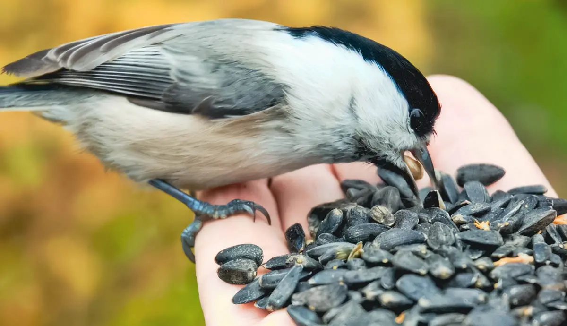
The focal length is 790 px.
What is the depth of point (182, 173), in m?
0.194
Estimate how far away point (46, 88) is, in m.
0.201
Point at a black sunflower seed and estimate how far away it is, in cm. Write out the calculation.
Position in the image: (292, 261)
Edge pixels: (263, 263), (318, 261)
Size in pixels = √((318 − 263)² + (263 − 261)²) = 55 px
Actual size ≈ 1.1 cm
Depth = focal length × actual size ÷ size in pixels = 790 × 1.1 ÷ 55 = 15.8 cm
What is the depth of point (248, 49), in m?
0.187
